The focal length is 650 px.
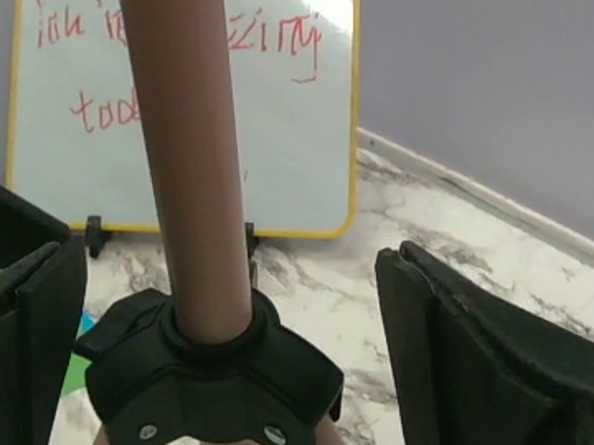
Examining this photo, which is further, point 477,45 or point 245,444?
point 477,45

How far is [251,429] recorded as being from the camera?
159mm

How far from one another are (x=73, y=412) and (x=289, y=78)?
1.128 ft

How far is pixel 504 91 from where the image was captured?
645 mm

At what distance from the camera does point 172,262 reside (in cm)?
14.0

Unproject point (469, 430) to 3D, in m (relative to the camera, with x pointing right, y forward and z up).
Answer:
(0.024, 0.096, -0.030)

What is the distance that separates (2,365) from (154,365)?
5.3cm

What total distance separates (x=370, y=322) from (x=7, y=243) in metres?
0.34

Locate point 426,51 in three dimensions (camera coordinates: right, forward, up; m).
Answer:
(0.140, 0.699, 0.186)

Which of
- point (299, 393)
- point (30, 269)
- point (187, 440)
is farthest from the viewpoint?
point (187, 440)

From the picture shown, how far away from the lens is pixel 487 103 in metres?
0.67

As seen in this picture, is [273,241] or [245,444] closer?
[245,444]

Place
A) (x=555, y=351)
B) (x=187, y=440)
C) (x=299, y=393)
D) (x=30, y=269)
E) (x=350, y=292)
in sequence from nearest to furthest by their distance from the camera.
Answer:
1. (x=555, y=351)
2. (x=30, y=269)
3. (x=299, y=393)
4. (x=187, y=440)
5. (x=350, y=292)

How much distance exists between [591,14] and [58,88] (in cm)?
49.5

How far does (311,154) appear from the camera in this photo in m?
0.61

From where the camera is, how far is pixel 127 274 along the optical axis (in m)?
0.61

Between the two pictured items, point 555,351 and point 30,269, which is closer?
point 555,351

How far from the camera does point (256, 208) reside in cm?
61.1

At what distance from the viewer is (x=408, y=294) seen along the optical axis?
126 mm

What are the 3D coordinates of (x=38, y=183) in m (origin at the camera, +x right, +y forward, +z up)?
(-0.257, 0.629, 0.038)

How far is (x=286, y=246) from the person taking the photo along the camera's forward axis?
634mm

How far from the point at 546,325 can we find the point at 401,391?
43 mm

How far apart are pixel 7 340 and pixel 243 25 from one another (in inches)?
21.47
